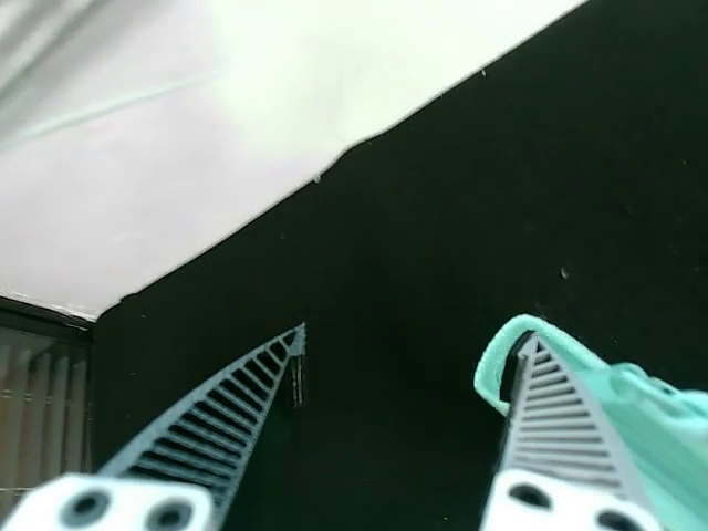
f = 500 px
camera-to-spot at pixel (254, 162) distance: 17.7 inches
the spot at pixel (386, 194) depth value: 15.8 inches
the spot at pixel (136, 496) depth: 2.9 inches
